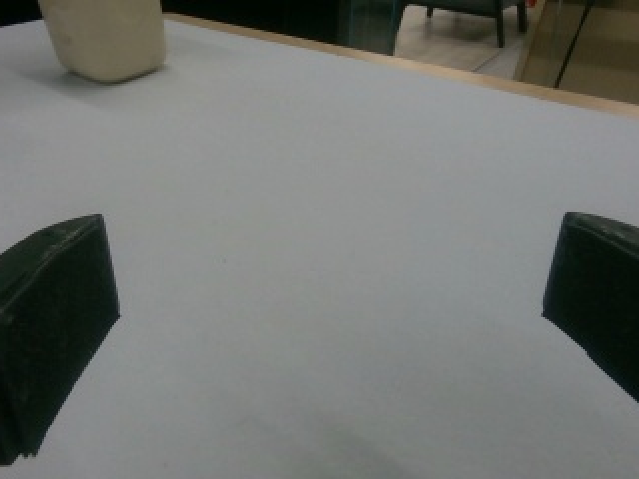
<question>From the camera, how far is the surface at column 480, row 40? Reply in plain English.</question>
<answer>The depth is 128 inches.</answer>
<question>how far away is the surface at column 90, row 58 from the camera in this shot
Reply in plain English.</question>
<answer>I'd estimate 14 inches.</answer>
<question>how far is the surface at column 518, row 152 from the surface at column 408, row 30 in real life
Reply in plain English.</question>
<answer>About 140 inches.</answer>
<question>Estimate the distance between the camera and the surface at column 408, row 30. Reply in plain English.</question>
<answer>Approximately 135 inches.</answer>
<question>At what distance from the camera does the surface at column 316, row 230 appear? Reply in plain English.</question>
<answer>Roughly 9 inches.</answer>
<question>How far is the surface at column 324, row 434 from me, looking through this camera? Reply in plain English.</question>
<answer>5 inches.</answer>
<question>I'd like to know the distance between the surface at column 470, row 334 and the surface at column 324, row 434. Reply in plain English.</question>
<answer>Close to 3 inches.</answer>
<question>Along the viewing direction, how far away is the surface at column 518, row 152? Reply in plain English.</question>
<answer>Approximately 12 inches.</answer>
